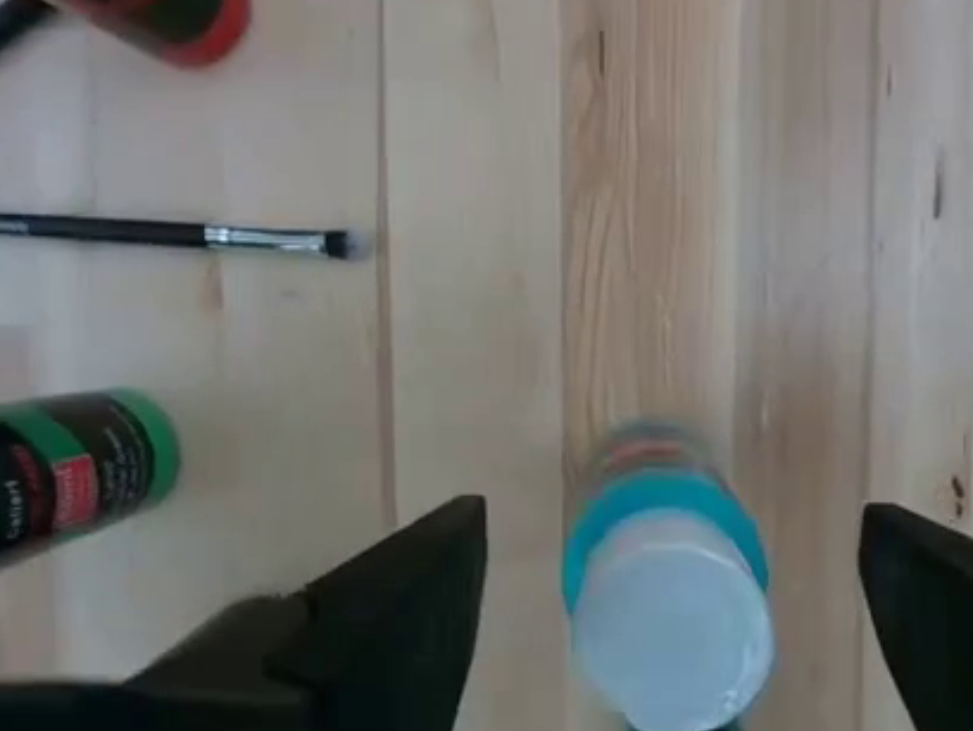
If you guide a person facing the camera toward the white cap @ (662, 598) by clock directions, with 12 straight ahead, is it closer to 3 o'clock or 9 o'clock?
Options: 9 o'clock | 3 o'clock

9 o'clock

If I exchange the positions of the green bottle @ (10, 491) and the white cap @ (662, 598), which way does the white cap @ (662, 598) travel in this photo, left or right?
Options: right | left

left

If I crop the image to keep only what lies right of the gripper, will the green bottle @ (10, 491) still be in the crop?
Options: no | yes

no

